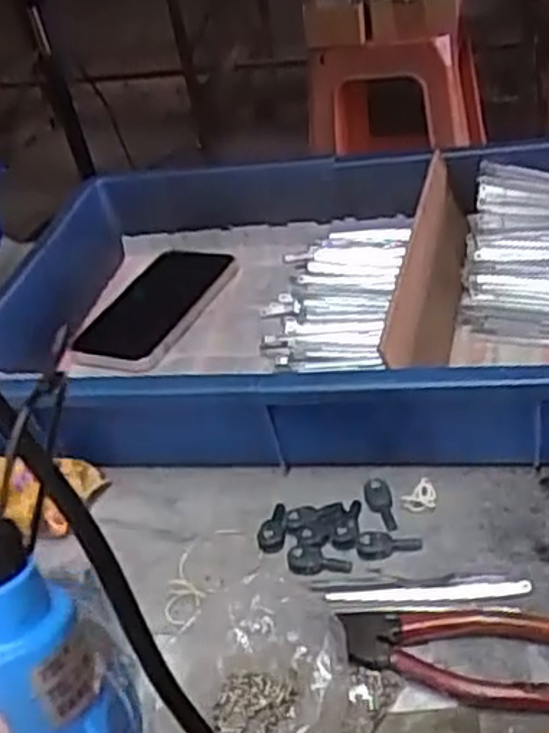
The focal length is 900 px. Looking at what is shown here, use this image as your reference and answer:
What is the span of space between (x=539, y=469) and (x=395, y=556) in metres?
0.098

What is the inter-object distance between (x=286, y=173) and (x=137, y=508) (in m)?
0.291

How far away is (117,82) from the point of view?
2281 millimetres

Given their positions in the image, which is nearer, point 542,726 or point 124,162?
point 542,726

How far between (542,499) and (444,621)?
0.100m

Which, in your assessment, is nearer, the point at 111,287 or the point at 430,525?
the point at 430,525

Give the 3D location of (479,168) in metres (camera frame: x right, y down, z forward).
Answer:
(0.144, -0.138, 0.638)

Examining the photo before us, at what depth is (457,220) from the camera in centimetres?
62.6

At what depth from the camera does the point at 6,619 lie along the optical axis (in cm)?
17.6

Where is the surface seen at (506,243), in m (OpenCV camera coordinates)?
(0.160, -0.085, 0.623)

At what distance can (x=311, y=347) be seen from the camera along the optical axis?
597 millimetres

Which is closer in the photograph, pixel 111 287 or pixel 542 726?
pixel 542 726

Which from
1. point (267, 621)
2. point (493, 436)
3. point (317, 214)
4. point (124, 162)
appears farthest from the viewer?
point (124, 162)

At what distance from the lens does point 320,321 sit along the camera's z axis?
0.608 metres

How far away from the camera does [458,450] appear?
1.640 ft

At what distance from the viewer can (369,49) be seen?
148.2 cm

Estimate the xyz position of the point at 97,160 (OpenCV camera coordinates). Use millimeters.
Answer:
(-427, -494, 2270)

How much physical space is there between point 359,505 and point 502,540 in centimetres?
8.2

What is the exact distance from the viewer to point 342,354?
59.2 centimetres

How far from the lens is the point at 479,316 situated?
60.3 cm

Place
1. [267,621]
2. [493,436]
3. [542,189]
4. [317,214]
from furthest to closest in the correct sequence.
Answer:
[317,214] → [542,189] → [493,436] → [267,621]

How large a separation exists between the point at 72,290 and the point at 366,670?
0.406 m

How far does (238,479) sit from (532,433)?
17.7cm
